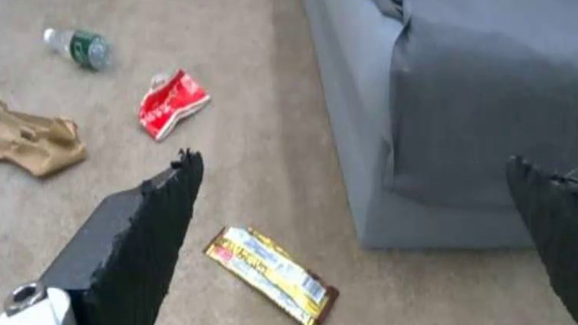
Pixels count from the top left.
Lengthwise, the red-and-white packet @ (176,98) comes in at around 14.7 cm.
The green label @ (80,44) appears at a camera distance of 85.8 cm.
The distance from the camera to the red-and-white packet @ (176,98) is 81.7 cm.
